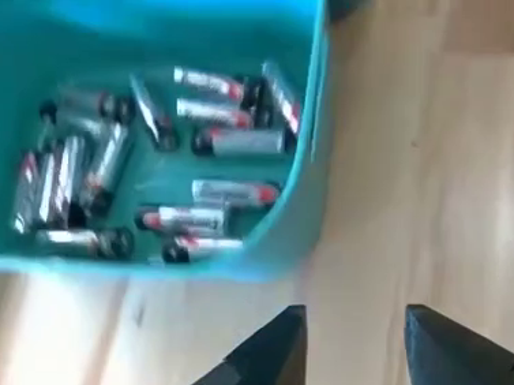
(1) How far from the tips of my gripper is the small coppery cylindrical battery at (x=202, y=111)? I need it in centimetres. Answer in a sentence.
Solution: From the end effector fingertips to the small coppery cylindrical battery at (x=202, y=111) it is 18.1 cm.
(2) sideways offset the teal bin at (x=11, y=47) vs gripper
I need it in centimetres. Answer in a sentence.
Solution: Lining my fingers up with the teal bin at (x=11, y=47) takes a sideways move of 17.9 cm to the left.
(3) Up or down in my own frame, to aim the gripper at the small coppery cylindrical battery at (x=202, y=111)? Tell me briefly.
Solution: Move up.
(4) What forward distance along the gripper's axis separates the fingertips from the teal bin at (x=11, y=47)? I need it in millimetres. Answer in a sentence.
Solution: For the fingertips to be even with the teal bin at (x=11, y=47), the arm must advance 162 mm.
